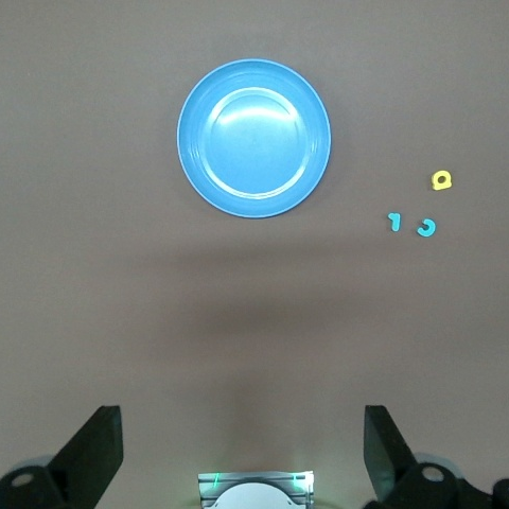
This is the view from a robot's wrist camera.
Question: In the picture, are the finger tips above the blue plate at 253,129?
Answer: no

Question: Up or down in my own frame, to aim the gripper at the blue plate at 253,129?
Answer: up

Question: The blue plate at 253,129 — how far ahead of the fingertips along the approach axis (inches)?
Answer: 15.6

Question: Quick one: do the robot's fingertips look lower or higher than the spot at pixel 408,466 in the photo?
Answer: higher

